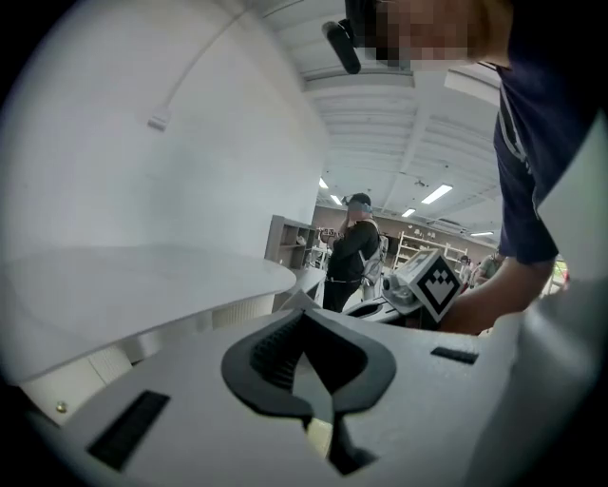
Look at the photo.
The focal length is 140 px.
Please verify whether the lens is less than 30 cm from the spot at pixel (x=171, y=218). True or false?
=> false
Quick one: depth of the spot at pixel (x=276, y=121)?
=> about 98.3 cm
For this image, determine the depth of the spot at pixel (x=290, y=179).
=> about 138.4 cm
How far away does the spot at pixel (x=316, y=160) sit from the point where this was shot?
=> about 181.2 cm
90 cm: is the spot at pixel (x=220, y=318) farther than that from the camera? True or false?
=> false
